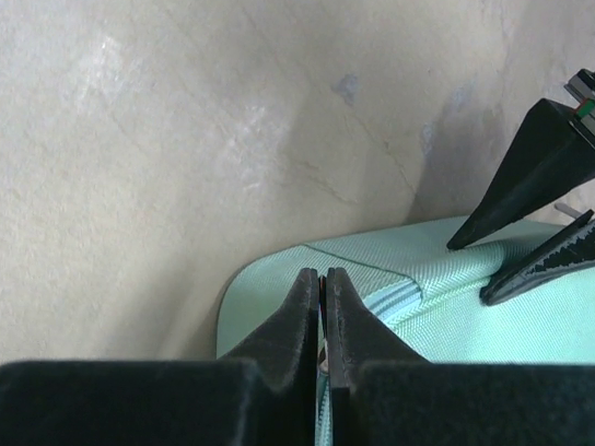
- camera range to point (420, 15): 271 mm
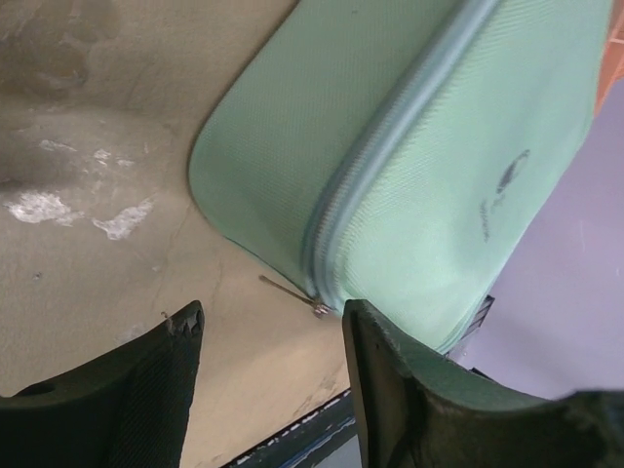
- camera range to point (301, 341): 362 mm
